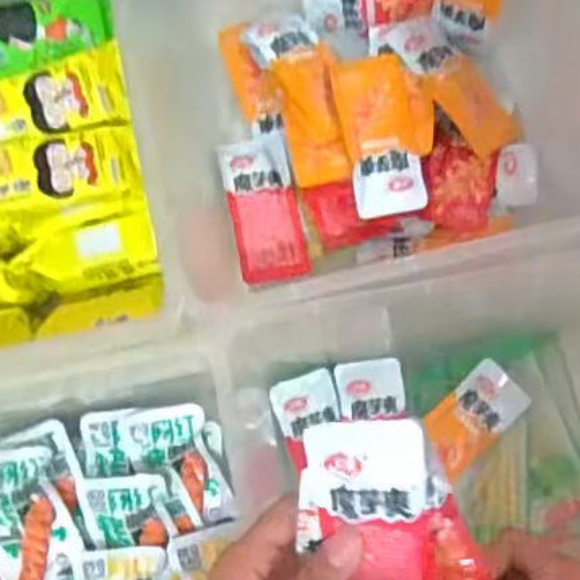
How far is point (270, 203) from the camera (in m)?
0.60
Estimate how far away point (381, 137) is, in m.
0.58
